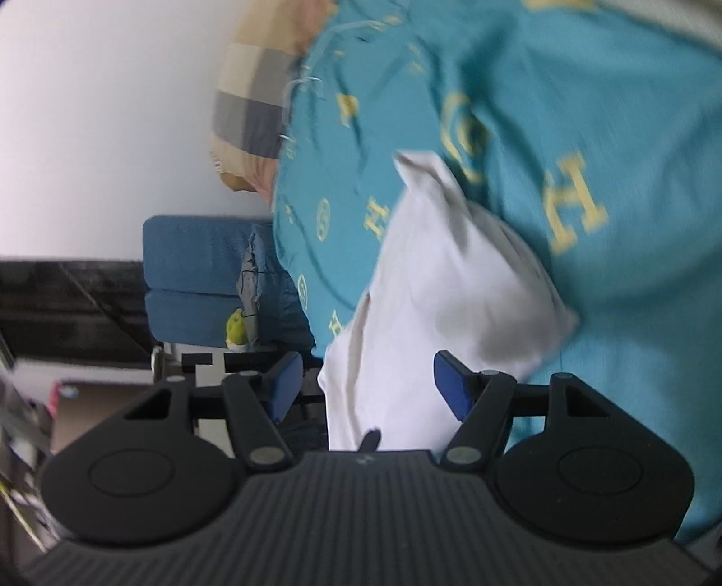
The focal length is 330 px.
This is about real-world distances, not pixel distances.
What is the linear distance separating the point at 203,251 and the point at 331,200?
1084 millimetres

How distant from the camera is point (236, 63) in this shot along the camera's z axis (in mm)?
881

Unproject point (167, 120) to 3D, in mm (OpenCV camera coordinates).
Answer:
(-784, -615, 1053)

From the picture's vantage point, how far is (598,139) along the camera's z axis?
0.153 meters

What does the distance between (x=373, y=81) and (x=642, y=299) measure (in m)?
0.452

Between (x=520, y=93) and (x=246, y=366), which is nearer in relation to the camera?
(x=520, y=93)

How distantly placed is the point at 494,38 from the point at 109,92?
138.7 cm

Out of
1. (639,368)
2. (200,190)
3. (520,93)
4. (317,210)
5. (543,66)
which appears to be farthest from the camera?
(200,190)

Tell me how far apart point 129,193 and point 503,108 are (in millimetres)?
1498

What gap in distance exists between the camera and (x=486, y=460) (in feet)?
0.177

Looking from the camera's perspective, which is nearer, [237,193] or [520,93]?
[520,93]

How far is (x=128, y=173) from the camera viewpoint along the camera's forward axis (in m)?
1.112

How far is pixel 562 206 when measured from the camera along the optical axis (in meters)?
0.172

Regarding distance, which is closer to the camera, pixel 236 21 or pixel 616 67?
pixel 616 67

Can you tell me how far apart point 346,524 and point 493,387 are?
60 millimetres

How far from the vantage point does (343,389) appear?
363 millimetres

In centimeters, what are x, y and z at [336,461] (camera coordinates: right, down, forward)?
(-0.5, 3.4, 5.4)

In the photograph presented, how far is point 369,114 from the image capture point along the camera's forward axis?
0.441 m

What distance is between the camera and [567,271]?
6.74 inches

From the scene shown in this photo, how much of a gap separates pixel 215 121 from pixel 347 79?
0.727 metres

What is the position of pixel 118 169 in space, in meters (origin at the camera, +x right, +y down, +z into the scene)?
(-1.047, -0.452, 1.081)

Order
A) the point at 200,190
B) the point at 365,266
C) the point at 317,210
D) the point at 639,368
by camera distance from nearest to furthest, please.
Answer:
the point at 639,368 → the point at 365,266 → the point at 317,210 → the point at 200,190

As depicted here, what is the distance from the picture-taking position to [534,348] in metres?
0.166
